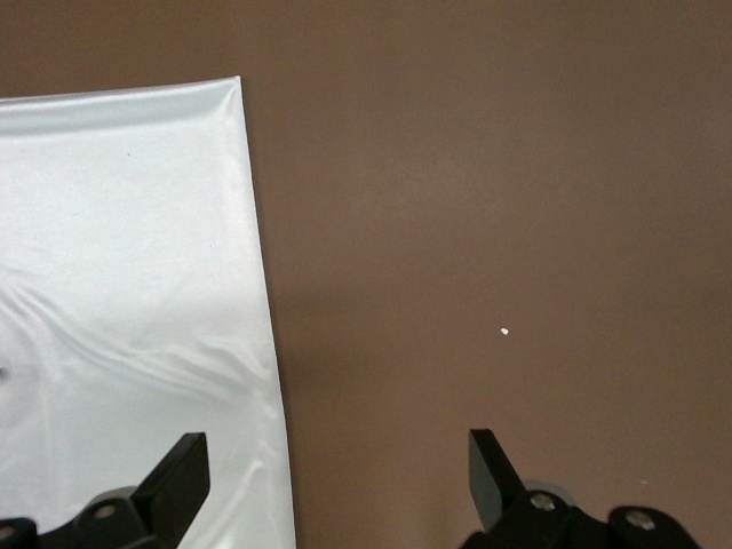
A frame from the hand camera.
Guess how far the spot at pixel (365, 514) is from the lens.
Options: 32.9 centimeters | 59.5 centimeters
59.5 centimeters
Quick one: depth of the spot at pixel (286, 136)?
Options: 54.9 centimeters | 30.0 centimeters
54.9 centimeters
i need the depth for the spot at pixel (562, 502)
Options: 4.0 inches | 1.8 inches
4.0 inches
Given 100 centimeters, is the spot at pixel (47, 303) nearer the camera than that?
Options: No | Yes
Yes
